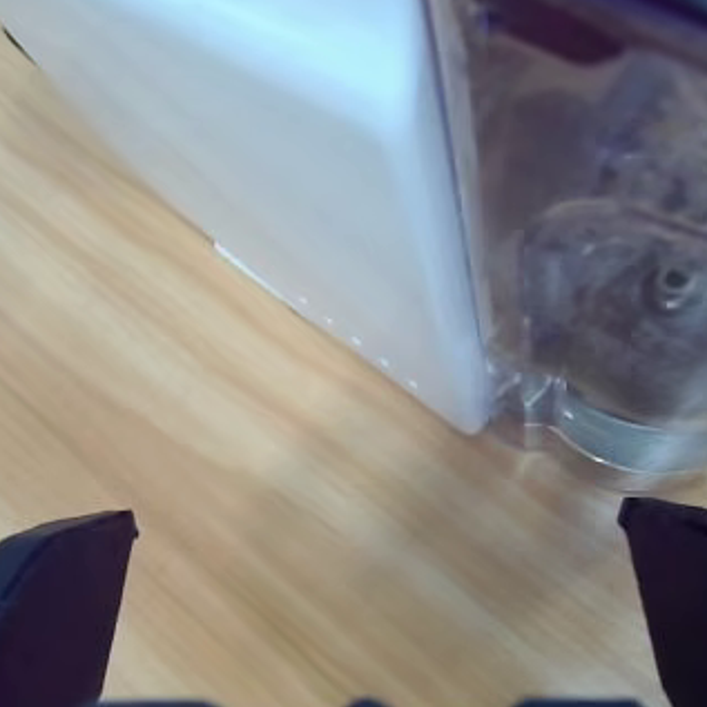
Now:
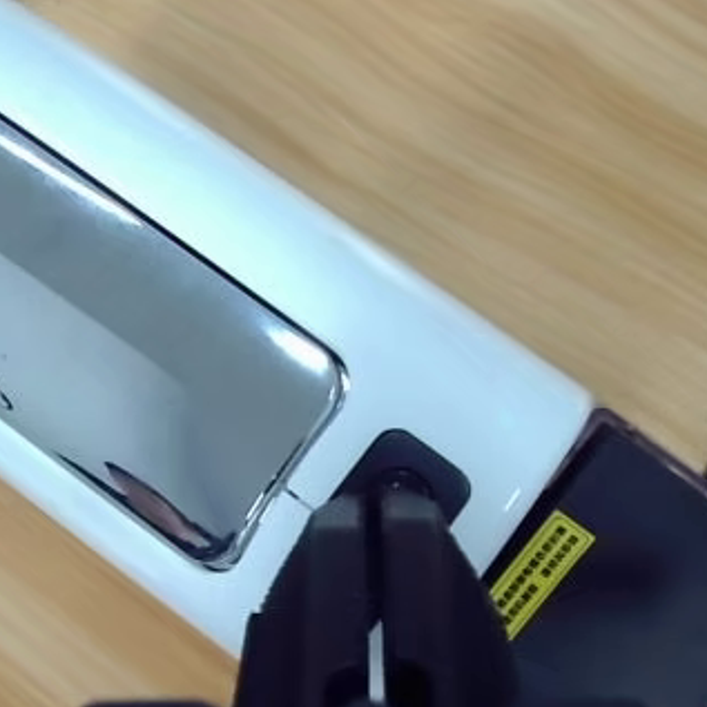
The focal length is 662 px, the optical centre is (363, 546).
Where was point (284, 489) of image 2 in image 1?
out of view
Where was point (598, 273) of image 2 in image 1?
out of view
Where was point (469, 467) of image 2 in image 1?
out of view
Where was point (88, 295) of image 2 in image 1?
out of view
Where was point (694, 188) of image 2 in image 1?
out of view
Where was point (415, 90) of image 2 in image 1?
out of view
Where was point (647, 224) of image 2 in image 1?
out of view
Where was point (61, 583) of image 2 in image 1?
out of view
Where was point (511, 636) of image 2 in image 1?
out of view
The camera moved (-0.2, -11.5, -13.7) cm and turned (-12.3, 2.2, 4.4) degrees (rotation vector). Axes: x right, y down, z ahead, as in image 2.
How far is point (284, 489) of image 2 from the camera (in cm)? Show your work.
Same point in image 1: out of view, so can't triangulate
Estimated depth ≈ 12.4 cm
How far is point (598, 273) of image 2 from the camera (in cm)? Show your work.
Same point in image 1: out of view, so can't triangulate
Estimated depth ≈ 31.1 cm
